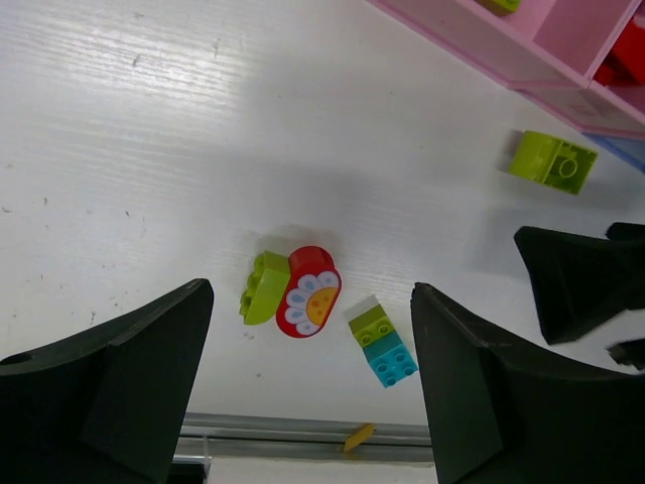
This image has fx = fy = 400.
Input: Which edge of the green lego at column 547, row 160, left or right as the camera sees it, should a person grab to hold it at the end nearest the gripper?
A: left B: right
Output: A
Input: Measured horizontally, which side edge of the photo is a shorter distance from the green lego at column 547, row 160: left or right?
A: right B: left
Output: A
